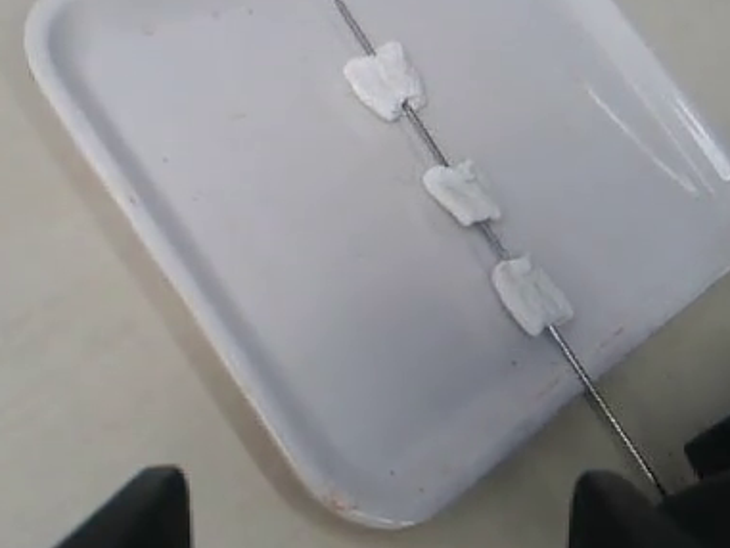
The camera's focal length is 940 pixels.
The skewer at pixel <591, 389> vs pixel <12, 478>, which is nearer the lens? Pixel <12, 478>.
Estimate depth: pixel <18, 190>. 0.264 metres.
Depth-wise, which is further back, pixel <456, 439> or pixel <719, 299>? Pixel <719, 299>.
need distance pixel <18, 190> to the skewer at pixel <591, 389> 0.193 metres.
Let me know whether pixel <227, 301> is farther from the camera than 0.4 metres. No.
quick check: pixel <150, 533> or pixel <45, 328> closer to cam? Pixel <150, 533>.
If you stretched a string from pixel <227, 301> straight to pixel <45, 328>, how long would it be? 0.050 metres.
How far is pixel <12, 478> to pixel <456, 439>? 0.128 metres.
